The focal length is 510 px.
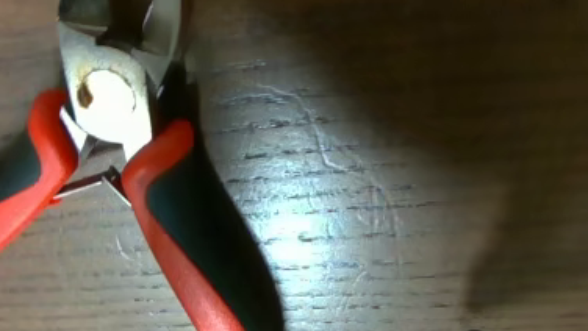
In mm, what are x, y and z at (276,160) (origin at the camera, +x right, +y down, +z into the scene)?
(-3, -1, 89)

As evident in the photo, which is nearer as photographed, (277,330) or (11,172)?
(11,172)

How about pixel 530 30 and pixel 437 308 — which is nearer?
pixel 530 30

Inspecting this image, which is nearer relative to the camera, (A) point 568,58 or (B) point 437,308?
(A) point 568,58

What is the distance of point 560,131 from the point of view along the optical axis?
0.268 feet

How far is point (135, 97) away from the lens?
0.247 feet

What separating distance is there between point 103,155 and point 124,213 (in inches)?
0.52

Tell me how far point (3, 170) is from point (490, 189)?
0.083 meters

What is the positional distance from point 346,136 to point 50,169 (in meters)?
0.048

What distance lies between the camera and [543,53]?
7.6 centimetres

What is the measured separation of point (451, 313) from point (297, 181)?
4.4 centimetres

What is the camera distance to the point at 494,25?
75 millimetres

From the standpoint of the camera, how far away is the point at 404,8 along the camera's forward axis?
0.247ft

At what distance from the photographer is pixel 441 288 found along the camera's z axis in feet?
0.327

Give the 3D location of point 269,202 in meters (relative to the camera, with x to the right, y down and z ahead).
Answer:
(-0.004, 0.007, 0.094)

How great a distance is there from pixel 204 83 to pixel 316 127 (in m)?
0.020

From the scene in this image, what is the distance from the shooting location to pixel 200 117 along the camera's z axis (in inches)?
3.44

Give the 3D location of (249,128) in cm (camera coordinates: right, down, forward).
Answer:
(-0.8, -0.6, 8.7)

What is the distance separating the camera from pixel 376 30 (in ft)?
0.253

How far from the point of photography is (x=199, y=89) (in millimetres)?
85

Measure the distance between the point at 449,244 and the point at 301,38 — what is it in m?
0.047
